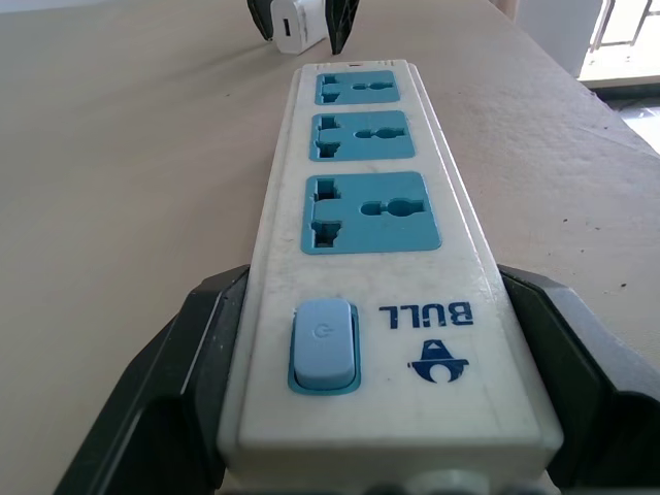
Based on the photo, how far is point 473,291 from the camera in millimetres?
82

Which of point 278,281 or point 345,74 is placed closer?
point 278,281

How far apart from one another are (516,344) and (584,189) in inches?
4.41

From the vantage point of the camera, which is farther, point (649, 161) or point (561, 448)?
point (649, 161)

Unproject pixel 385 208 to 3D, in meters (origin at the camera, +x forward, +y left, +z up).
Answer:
(0.104, -0.014, 0.010)

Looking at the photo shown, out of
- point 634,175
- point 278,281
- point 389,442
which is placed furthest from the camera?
point 634,175

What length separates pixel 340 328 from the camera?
0.240 ft

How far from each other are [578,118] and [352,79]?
113 mm

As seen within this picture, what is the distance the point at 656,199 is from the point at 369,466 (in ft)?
0.484

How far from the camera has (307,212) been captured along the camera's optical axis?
105 millimetres

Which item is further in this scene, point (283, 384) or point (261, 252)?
point (261, 252)

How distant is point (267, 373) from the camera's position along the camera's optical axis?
2.79 inches

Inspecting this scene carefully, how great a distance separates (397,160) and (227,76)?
0.202 meters

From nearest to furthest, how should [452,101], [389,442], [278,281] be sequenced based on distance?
[389,442] → [278,281] → [452,101]

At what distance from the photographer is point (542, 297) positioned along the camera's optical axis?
7.2 centimetres

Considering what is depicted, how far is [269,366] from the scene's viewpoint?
0.072m

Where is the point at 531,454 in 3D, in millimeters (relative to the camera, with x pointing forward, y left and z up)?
(63, -32, -33)

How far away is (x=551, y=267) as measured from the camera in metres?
0.126

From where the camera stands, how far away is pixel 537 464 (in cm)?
6.5

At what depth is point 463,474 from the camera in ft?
0.214

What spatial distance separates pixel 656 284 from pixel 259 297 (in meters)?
0.116

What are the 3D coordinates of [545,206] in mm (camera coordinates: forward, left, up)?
(149, -79, 16)
